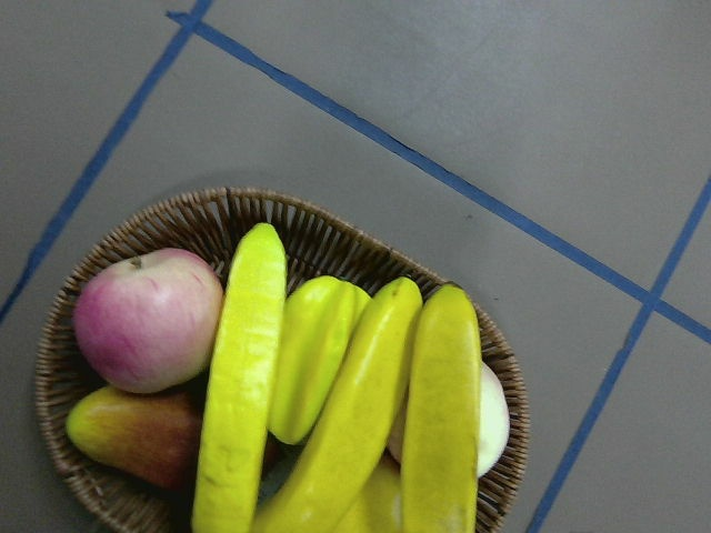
<question>Check: point (x=88, y=66) nearer than 0.9 metres to camera? Write 1 for yes and 0 for no.</question>
<answer>1</answer>
<question>I'm wondering how far point (x=390, y=493) is from point (x=88, y=66). Give it in metres.</question>
<answer>0.339 metres.</answer>
<question>Say how far point (x=688, y=508) is from point (x=270, y=435). Give it in metres.</question>
<answer>0.338 metres.</answer>
<question>How much extra distance from the camera does point (x=671, y=393) have compared with point (x=80, y=486) (metres)?</question>
<answer>0.100 metres.</answer>
